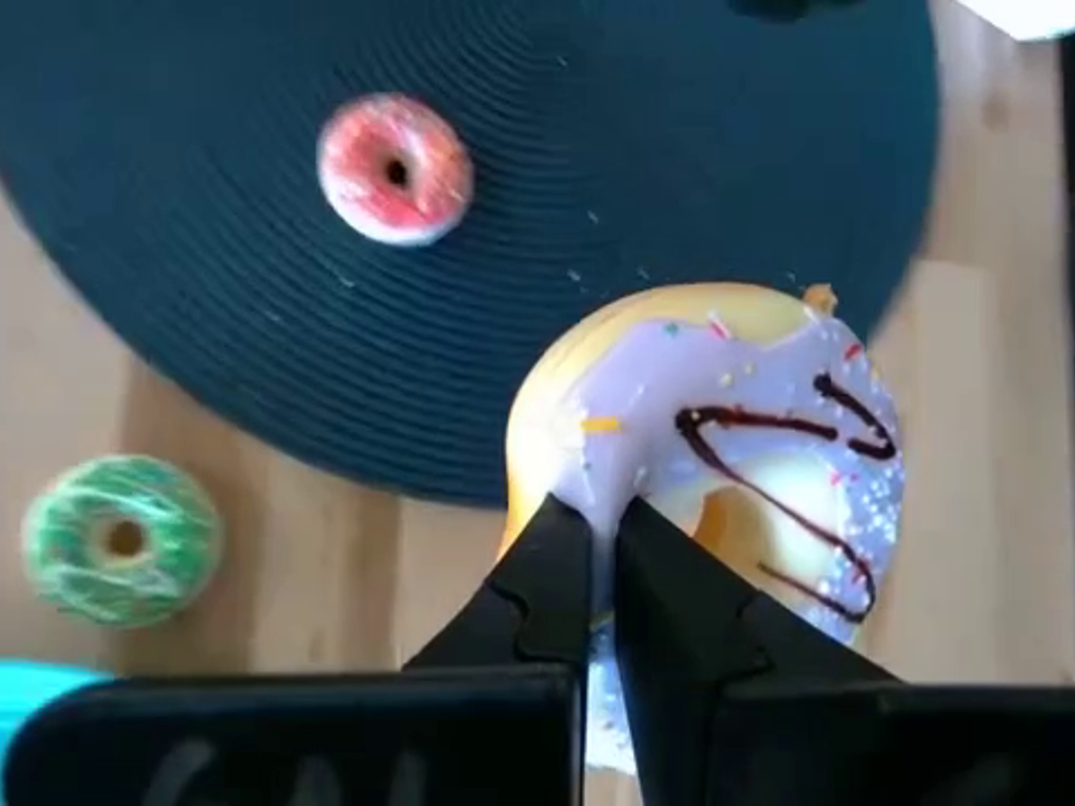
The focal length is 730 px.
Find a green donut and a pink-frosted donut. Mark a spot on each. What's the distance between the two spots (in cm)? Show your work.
Green donut: pixel (119, 525), depth ≈ 22.3 cm
Pink-frosted donut: pixel (397, 171), depth ≈ 24.9 cm
Offset across the image ≈ 14.3 cm
Depth offset = 24.9 - 22.3 = 2.6 cm
Straight-line distance = √(offset across the image² + depth offset²) = √(14.3² + 2.6²) = 14.5 cm
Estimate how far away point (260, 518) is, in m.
0.250
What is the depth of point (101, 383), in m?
0.238
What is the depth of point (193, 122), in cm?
25.4
